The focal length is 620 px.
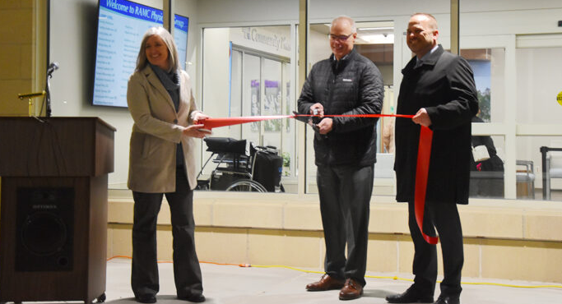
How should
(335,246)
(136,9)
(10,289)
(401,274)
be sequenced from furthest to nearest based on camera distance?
(136,9) → (401,274) → (335,246) → (10,289)

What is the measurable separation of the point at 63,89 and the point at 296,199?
7.34ft

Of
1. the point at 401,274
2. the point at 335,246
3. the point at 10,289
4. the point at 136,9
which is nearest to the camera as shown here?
the point at 10,289

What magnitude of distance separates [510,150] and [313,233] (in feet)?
5.51

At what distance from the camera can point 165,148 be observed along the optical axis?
3.35m

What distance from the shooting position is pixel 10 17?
5132mm

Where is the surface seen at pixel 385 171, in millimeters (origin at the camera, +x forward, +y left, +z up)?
(4949, -842, -156)

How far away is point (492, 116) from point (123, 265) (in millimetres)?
3091

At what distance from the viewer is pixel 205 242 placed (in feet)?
15.8

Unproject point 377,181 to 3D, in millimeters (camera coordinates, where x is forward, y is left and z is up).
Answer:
(4912, -769, -233)

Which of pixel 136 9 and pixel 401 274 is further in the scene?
pixel 136 9

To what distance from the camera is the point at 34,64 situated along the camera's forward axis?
5145 millimetres

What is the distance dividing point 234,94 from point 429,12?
1872 mm

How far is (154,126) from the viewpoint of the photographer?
325 cm

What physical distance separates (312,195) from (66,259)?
2169mm

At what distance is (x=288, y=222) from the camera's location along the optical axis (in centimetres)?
462

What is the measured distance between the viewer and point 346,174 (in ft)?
11.8

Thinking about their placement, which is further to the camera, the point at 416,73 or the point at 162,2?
the point at 162,2

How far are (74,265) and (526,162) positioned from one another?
3.37 m

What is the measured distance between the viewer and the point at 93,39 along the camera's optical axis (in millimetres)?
5416

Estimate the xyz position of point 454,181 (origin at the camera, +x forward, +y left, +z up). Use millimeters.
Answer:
(3114, -881, -152)

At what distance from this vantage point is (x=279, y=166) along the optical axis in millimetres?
5159
